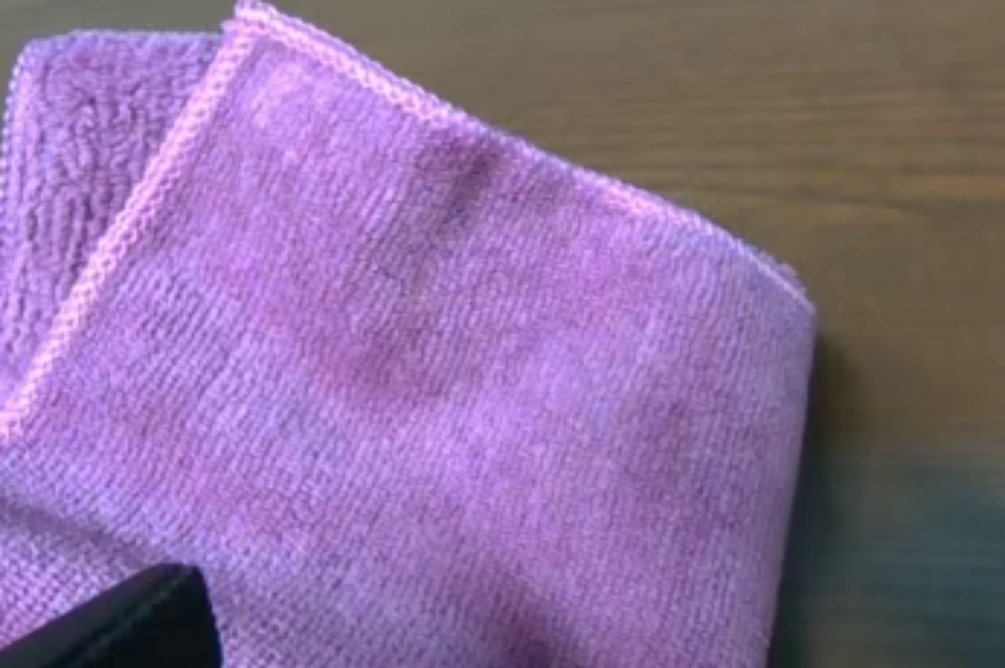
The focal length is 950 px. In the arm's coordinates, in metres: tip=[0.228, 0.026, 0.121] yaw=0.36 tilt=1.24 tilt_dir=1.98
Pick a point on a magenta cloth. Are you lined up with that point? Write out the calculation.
Magenta cloth: at (384, 373)
Going straight down, the gripper lands: below the image
Gap right in the image ≈ -0.049 m
Gap up in the image ≈ 0.065 m
Image right, in the arm's axes = (cos(yaw), sin(yaw)) = (cos(0.36), sin(0.36)) = (0.936, 0.352)
Image up, in the arm's axes = (-sin(yaw), cos(yaw)) = (-0.352, 0.936)
Move = gap right × image right + gap up × image up = -0.049 × (0.936, 0.352) + 0.065 × (-0.352, 0.936) = (-0.069, 0.044) m
Goal = tip + move = (0.228, 0.026) + (-0.069, 0.044) = (0.159, 0.070) m
Distance to move = √((-0.069)² + 0.044²) = 0.082 m
Lined up (within 0.02 m)? 0.082 ≥ 0.02, so no
